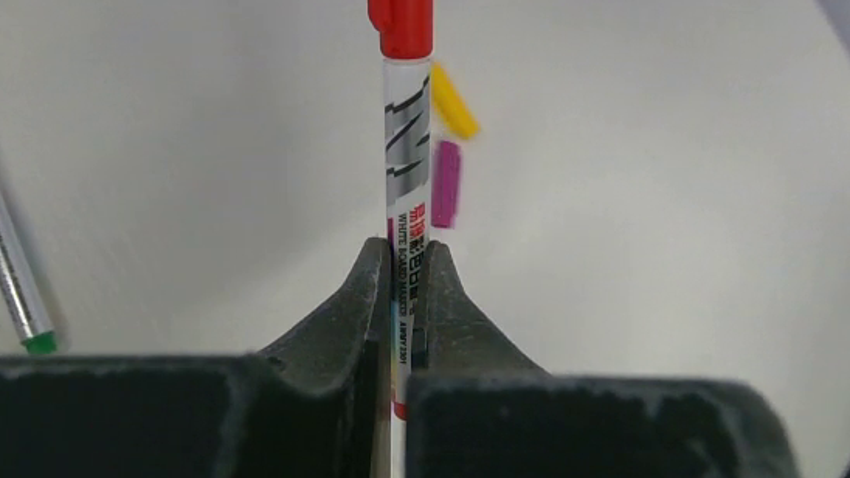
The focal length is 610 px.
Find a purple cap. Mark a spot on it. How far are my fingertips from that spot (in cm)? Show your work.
Where the fingertips would meet: at (444, 261), depth ~ 14.9 cm
Purple cap: at (449, 152), depth ~ 29.8 cm
Ahead = object depth - fingertip depth = 29.8 - 14.9 = 14.9 cm
Right of the fingertips ~ 0.4 cm
Down from the fingertips ~ -3.4 cm
Straight-line distance = sqrt(ahead**2 + right**2 + down**2) = sqrt(14.9**2 + 0.4**2 + (-3.4)**2) = 15.3 cm
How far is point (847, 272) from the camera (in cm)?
41.9
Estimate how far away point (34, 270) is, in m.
0.223
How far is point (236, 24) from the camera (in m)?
0.277
